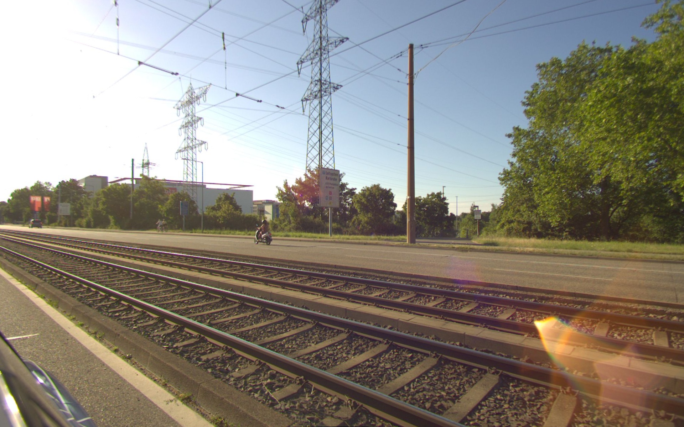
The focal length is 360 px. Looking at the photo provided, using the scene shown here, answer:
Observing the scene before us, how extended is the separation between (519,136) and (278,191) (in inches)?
1113

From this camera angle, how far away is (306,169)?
47.0 m

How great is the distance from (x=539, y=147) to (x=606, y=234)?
909 centimetres

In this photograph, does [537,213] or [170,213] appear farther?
[170,213]

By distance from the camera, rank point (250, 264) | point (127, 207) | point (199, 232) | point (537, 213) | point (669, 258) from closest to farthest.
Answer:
point (250, 264) < point (669, 258) < point (537, 213) < point (199, 232) < point (127, 207)

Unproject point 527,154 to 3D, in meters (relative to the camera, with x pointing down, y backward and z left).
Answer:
(-5.14, -32.36, -17.39)

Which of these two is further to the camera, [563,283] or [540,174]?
[540,174]

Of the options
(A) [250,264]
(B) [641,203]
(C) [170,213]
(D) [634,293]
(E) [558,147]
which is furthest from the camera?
(C) [170,213]

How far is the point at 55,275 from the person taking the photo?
1033 cm

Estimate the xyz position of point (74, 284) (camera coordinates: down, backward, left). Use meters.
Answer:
(1.76, -8.88, 6.56)

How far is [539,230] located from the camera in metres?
31.4

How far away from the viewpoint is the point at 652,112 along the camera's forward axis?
15802mm

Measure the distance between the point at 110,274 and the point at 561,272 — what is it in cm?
1338

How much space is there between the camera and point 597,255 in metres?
14.7

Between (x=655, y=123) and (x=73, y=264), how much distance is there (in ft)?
80.2

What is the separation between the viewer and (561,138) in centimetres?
3025

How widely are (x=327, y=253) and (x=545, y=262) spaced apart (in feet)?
28.2

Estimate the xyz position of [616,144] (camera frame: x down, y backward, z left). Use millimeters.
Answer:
(-3375, -18087, -14211)

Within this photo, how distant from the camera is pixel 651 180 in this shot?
21.2 meters

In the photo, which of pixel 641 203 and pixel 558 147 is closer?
pixel 641 203

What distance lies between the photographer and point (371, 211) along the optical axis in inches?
1440

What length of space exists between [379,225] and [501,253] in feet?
64.4

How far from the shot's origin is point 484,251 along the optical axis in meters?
17.6
